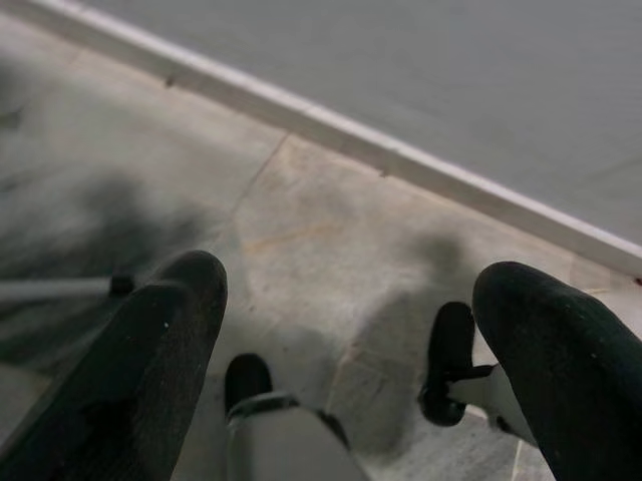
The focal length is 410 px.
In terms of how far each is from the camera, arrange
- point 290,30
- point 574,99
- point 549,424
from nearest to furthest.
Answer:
1. point 549,424
2. point 574,99
3. point 290,30

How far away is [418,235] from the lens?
690mm

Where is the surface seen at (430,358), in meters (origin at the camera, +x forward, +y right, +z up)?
(0.667, 0.174, -0.194)

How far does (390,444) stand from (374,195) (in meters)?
0.400

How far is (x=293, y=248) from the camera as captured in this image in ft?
2.174

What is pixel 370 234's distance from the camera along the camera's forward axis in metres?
0.680

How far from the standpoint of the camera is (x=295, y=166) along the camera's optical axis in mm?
676

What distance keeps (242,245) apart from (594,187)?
1.675 ft

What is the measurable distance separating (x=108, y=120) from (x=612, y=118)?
684 millimetres

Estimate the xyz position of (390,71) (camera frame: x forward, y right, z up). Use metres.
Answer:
(0.468, 0.076, 0.194)

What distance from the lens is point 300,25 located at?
1.476 ft

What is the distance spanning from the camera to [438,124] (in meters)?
0.532

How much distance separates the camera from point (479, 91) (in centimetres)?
44.7

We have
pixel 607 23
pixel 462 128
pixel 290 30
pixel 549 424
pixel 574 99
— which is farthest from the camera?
pixel 462 128

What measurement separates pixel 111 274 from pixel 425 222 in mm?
509

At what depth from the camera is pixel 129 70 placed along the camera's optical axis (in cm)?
65.8

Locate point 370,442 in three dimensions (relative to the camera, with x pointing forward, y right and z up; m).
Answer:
(0.636, 0.072, -0.317)

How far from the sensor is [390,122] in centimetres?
56.6

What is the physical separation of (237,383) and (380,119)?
43.3 centimetres

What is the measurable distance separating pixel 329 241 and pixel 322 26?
0.328m

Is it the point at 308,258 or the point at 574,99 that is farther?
the point at 308,258

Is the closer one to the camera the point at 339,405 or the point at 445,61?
the point at 445,61

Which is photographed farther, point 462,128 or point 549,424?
point 462,128
